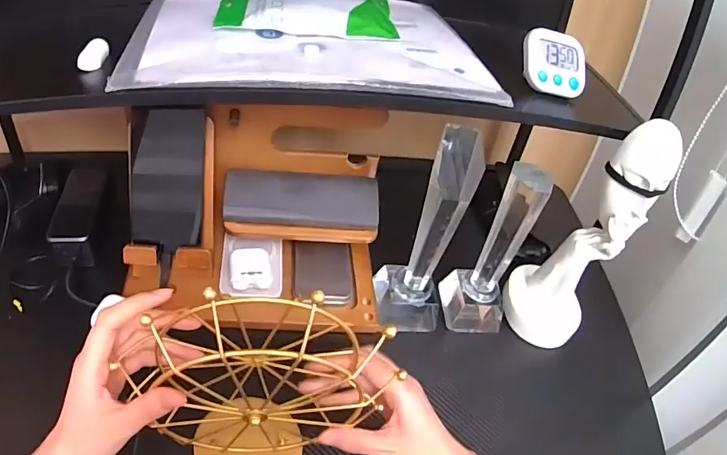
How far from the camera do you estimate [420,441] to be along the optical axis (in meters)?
0.342

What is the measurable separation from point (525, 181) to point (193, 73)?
30.9 centimetres

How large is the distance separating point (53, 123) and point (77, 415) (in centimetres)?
58.6

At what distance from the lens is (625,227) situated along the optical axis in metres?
0.441

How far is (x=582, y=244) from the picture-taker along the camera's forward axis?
479 millimetres

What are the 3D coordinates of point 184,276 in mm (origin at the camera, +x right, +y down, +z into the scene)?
(-187, 52, 480)

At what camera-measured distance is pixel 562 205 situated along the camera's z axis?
759 mm

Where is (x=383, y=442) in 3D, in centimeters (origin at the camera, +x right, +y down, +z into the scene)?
(2.2, 15.9, 33.8)

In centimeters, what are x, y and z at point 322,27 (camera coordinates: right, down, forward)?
(-2.9, -18.7, 42.6)

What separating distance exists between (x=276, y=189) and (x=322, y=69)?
0.542 feet

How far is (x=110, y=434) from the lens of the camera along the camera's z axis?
255 millimetres

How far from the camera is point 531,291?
0.548m

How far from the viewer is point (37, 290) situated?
0.430m

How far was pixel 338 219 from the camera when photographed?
496 mm

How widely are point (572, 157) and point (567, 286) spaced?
0.407 m

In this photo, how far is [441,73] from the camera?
38.9 cm
